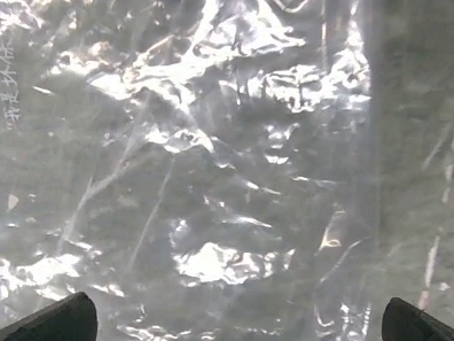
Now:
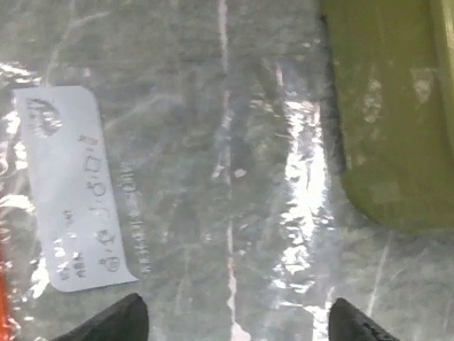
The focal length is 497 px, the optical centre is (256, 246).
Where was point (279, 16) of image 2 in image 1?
out of view
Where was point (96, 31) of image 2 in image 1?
out of view
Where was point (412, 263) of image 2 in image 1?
out of view
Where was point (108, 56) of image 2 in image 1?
out of view
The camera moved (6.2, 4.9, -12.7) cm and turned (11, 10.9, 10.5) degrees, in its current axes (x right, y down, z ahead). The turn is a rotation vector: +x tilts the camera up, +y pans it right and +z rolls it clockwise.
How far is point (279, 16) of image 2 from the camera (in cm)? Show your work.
In image 1: out of view, so can't triangulate
Depth by eye ≈ 39.3 cm
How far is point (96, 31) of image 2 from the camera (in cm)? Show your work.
In image 1: out of view, so can't triangulate
Depth by eye ≈ 34.7 cm
